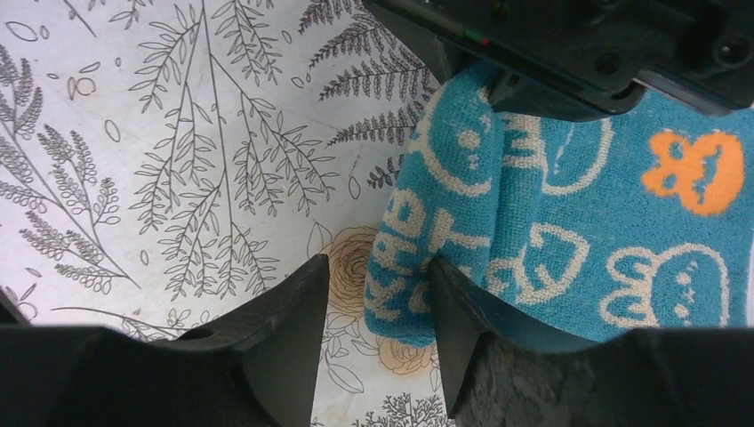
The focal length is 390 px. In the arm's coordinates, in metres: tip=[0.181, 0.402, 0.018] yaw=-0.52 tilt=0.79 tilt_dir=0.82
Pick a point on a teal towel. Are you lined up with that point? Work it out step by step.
Teal towel: pixel (588, 215)
Where the gripper would land if lowered straight down: (378, 262)
Error right in the image ~ 0.094 m
Error up in the image ~ 0.017 m
Image right, in the arm's axes = (cos(yaw), sin(yaw)) = (cos(-0.52), sin(-0.52)) = (0.868, -0.497)
Image up, in the arm's axes = (-sin(yaw), cos(yaw)) = (0.497, 0.868)
Move = error right * image right + error up * image up = 0.094 * (0.868, -0.497) + 0.017 * (0.497, 0.868) = (0.090, -0.032) m
New position = tip + move = (0.181, 0.402) + (0.090, -0.032) = (0.271, 0.370) m
Distance to move = sqrt(0.090**2 + (-0.032)**2) = 0.096 m
Lined up (within 0.02 m)? 0.096 >= 0.02, so no
